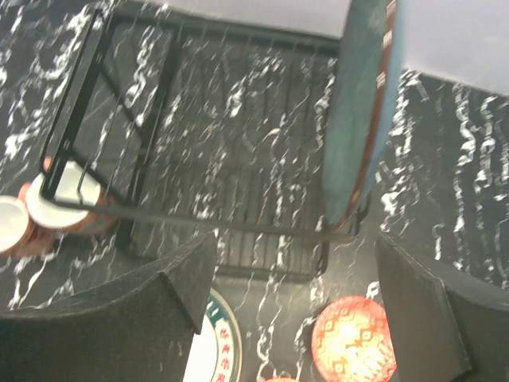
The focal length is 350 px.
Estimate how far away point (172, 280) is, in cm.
9.6
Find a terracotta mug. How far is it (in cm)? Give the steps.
Pixel: (1, 231)
Edges: (8, 196), (8, 255)
Size in the image = 255 − 196 = 59 px
Physical size ≈ 7.3 cm
Depth = focal length × physical size ÷ size in the image = 350 × 7.3 ÷ 59 = 43.3 cm
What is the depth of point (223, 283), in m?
0.504
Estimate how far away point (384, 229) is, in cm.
56.4
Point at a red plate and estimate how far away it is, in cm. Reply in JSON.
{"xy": [352, 349], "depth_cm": 48.6}
